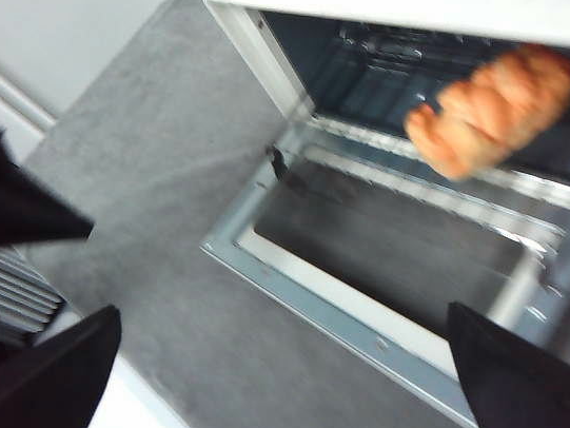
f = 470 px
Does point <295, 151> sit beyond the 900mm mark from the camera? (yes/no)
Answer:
no
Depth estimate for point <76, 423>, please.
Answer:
Close to 103mm.
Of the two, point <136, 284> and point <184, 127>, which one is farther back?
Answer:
Looks like point <184, 127>.
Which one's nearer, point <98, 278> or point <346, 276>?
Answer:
It's point <346, 276>.
